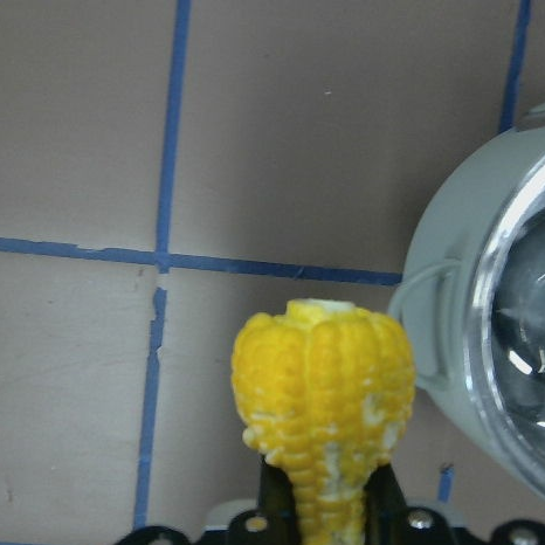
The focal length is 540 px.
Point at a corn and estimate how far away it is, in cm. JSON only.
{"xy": [324, 371], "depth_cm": 12.5}
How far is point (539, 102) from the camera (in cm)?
39.7
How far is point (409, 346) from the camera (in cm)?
13.9
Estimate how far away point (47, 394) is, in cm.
41.1
